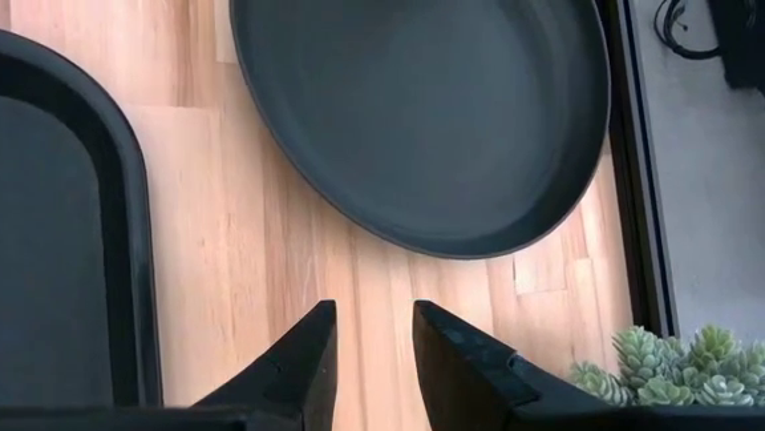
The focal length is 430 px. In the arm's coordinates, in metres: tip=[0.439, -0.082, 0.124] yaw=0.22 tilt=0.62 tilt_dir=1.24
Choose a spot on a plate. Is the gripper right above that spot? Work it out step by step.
Plate: pixel (429, 120)
Spot straight below the gripper: (274, 312)
Gap right in the picture ≈ 0.096 m
Gap up in the picture ≈ 0.121 m
Picture right, in the arm's axes = (cos(yaw), sin(yaw)) = (cos(0.22), sin(0.22)) = (0.976, 0.218)
Picture up, in the arm's axes = (-sin(yaw), cos(yaw)) = (-0.218, 0.976)
Move = gap right · picture right + gap up · picture up = 0.096 · (0.976, 0.218) + 0.121 · (-0.218, 0.976) = (0.067, 0.139) m
Target = tip + move = (0.439, -0.082) + (0.067, 0.139) = (0.506, 0.057) m
Length of the move = √(0.067² + 0.139²) = 0.154 m
Lined up (within 0.02 m)? 0.154 ≥ 0.02, so no
